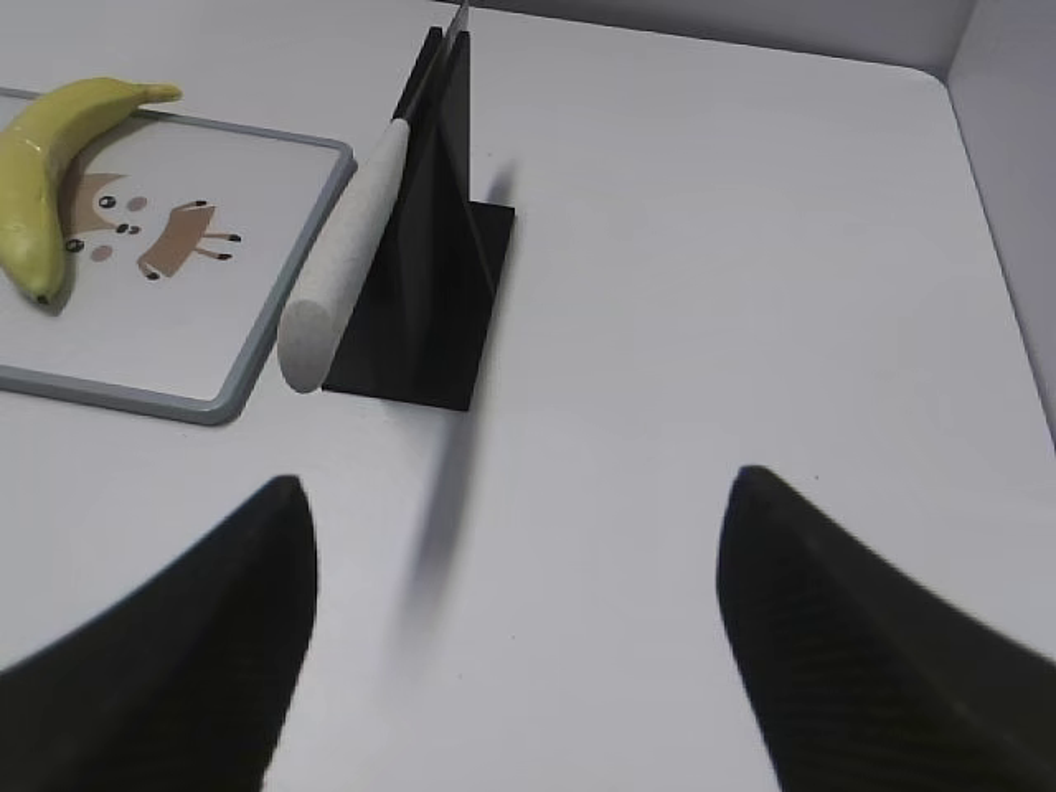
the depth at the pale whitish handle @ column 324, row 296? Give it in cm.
approximately 26.3 cm
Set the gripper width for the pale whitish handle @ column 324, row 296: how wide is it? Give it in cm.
approximately 2.0 cm
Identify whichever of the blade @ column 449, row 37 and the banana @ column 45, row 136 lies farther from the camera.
the banana
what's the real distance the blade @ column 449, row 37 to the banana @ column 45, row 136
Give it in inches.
approximately 9.8 in
